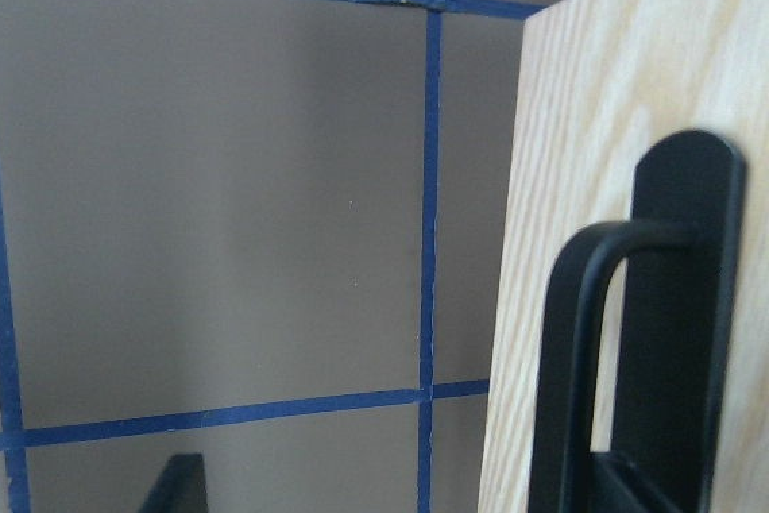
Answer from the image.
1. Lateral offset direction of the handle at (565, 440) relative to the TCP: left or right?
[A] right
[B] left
[A]
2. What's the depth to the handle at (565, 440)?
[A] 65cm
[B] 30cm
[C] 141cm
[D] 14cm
[D]
